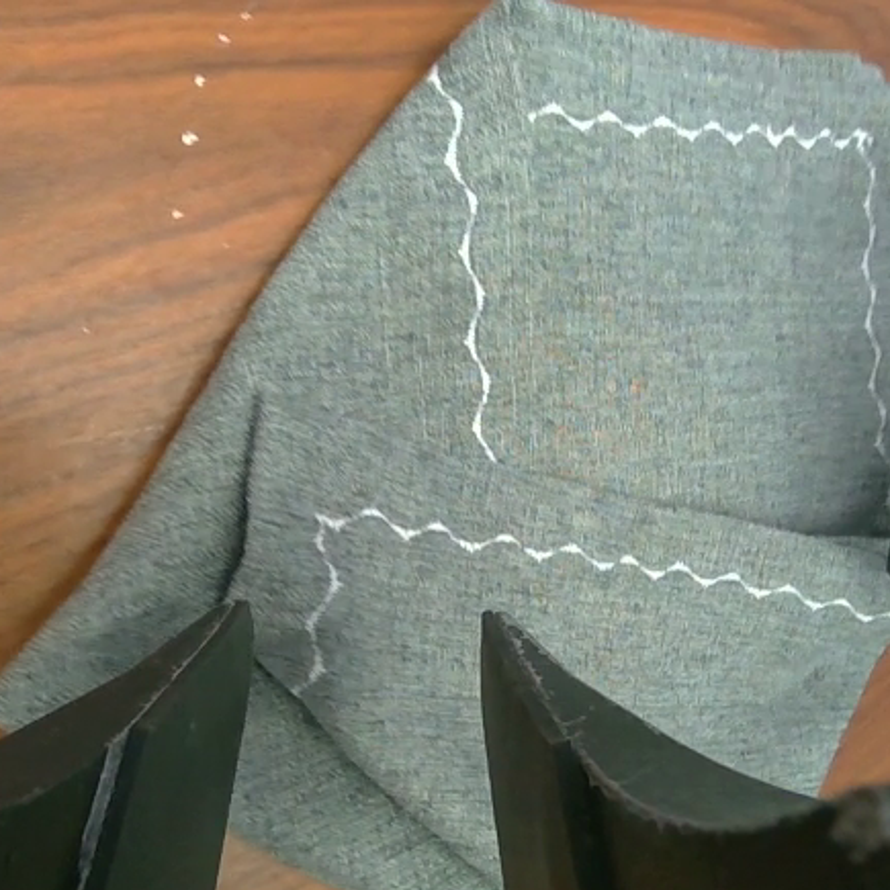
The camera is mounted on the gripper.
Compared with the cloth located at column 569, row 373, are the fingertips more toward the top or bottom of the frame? The fingertips are closer to the bottom edge than the cloth located at column 569, row 373.
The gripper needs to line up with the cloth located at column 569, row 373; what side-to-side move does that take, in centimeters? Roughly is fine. 6 centimeters right, roughly.
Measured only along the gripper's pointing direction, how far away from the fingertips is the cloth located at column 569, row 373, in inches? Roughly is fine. That'd be 4 inches.
